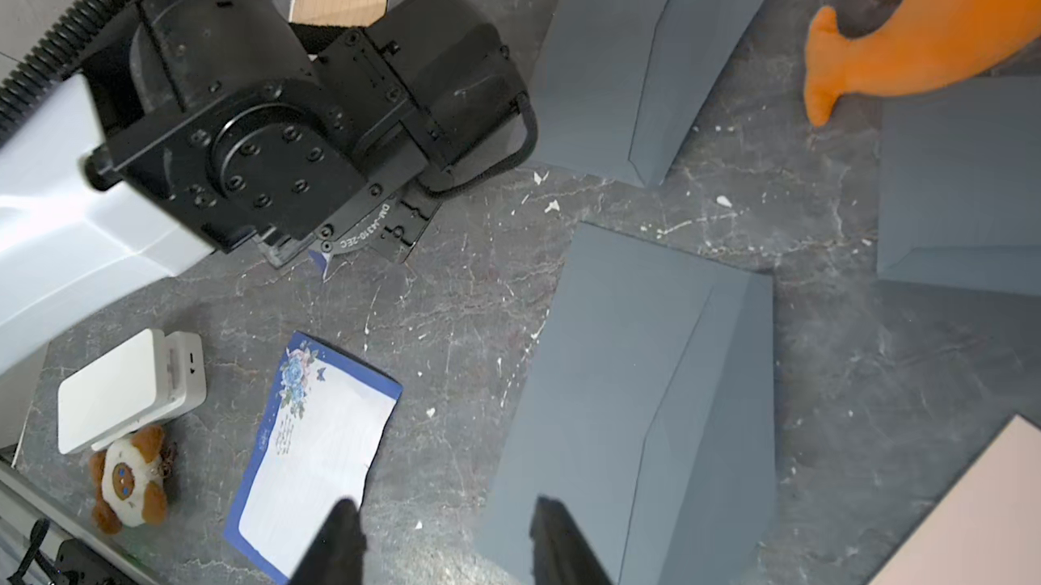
Would a 5 inches slot accommodate the small bear toy widthwise? yes
